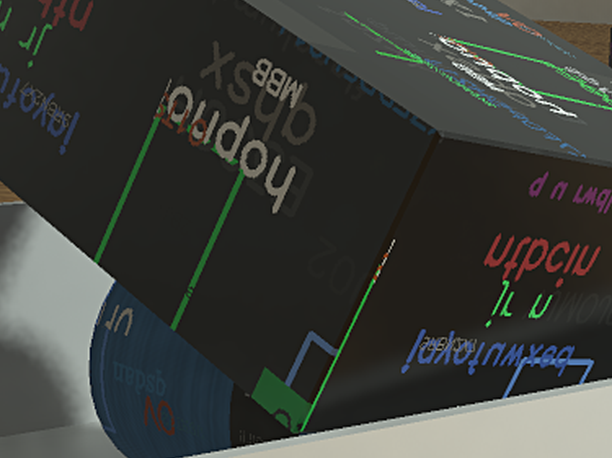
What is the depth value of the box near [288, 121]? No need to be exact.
348 mm

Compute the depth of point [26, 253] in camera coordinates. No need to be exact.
593 mm

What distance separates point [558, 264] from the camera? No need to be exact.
371 mm

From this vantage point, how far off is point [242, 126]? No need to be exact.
356 mm

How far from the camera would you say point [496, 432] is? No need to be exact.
363 mm

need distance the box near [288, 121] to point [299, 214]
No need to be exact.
17 mm

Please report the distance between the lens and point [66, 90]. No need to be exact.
388 mm

